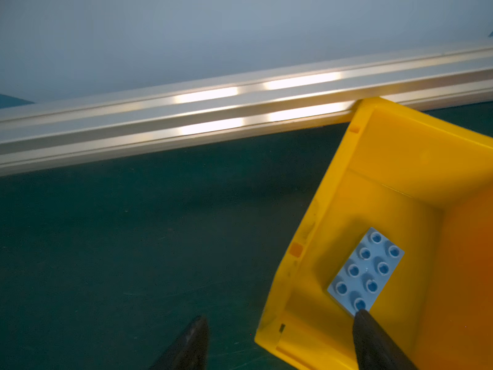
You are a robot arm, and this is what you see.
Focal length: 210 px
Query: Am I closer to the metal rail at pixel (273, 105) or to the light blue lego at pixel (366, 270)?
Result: the light blue lego
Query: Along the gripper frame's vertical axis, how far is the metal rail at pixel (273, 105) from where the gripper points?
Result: 3.1 inches up
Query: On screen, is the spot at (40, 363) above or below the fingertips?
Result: below
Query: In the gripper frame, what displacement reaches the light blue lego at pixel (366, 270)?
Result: 2.8 inches to the right, then 1.0 inches down, then 2.3 inches forward
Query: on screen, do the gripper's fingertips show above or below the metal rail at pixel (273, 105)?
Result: below
